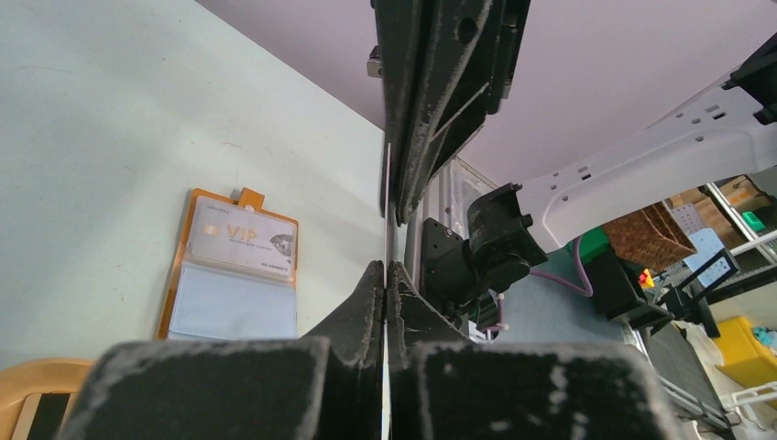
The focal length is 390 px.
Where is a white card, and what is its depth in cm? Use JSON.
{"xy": [238, 237], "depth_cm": 34.4}
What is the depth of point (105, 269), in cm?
27.7
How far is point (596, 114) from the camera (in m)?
0.653
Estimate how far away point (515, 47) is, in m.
0.190
